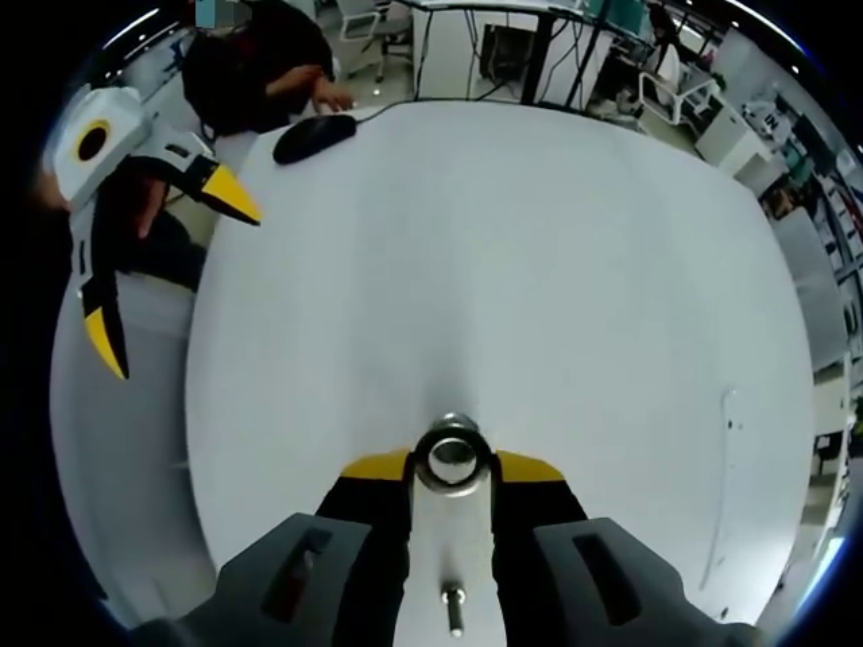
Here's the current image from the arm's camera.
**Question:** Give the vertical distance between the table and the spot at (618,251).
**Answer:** approx. 0.0 cm

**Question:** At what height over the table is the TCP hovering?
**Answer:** approx. 6.9 cm

